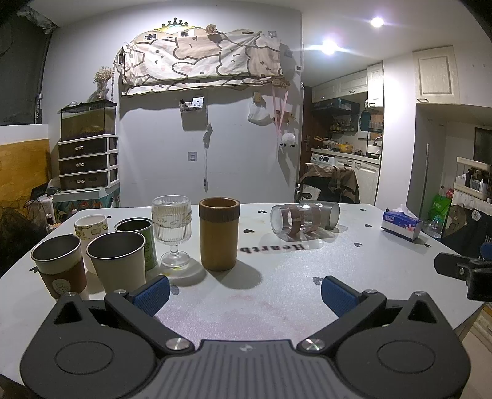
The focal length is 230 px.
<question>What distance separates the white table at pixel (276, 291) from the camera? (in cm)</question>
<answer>35.7 centimetres</answer>
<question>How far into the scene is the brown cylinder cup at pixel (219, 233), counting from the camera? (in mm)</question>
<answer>386 millimetres</answer>
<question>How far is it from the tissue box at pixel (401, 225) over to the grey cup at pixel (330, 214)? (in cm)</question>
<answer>23.0 centimetres</answer>
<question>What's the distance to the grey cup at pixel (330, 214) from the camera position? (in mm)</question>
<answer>592 millimetres</answer>
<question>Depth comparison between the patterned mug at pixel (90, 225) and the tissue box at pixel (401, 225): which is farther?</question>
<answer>The tissue box</answer>
